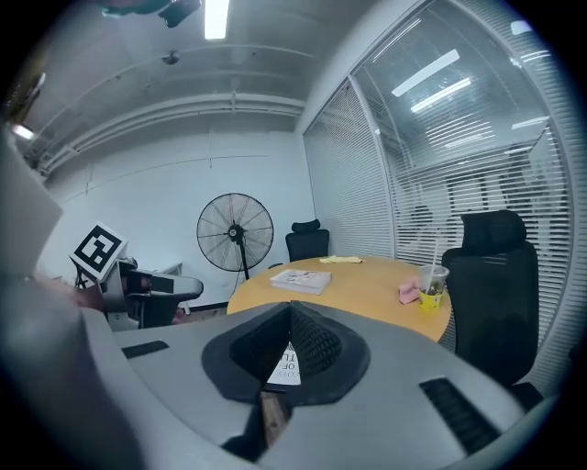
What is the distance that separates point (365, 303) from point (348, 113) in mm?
1521

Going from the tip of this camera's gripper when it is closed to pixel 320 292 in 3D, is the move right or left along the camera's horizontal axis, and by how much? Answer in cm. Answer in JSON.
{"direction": "right", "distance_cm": 12.5}

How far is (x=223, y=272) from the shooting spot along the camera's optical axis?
1.746m

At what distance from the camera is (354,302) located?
1.466 ft

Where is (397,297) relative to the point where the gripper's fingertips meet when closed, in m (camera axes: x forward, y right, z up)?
(0.299, 0.389, -0.187)

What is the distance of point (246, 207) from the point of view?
1.341 meters

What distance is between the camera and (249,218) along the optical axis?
136.0cm

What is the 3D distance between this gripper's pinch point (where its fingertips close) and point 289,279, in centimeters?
58.5

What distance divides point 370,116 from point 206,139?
2.161 meters

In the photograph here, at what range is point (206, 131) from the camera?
1678mm

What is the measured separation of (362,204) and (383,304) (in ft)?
2.984

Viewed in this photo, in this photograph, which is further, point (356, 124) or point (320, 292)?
point (356, 124)

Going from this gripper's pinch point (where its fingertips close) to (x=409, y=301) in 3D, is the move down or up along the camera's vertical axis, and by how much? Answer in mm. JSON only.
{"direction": "down", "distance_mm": 183}

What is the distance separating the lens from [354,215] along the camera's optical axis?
1221mm

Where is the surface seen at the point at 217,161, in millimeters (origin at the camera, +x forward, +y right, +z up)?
(1741, -1079, 1023)

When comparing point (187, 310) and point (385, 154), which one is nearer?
point (385, 154)

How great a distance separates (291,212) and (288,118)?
174.8 centimetres

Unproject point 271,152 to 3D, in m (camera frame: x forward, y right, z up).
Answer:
(1.963, -0.331, 1.220)

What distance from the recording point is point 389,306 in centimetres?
37.6

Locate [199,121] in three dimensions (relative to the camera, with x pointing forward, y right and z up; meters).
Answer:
(1.631, -1.498, 1.776)

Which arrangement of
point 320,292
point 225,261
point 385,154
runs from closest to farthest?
point 320,292
point 385,154
point 225,261

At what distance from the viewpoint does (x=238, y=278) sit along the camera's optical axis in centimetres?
182.3

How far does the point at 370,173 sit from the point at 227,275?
2021 mm

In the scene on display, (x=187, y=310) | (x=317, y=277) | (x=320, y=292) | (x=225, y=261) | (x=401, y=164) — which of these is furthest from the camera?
(x=187, y=310)

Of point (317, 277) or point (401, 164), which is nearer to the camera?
point (317, 277)

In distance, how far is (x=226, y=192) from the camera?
5.817ft

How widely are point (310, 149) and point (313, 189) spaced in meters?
0.583
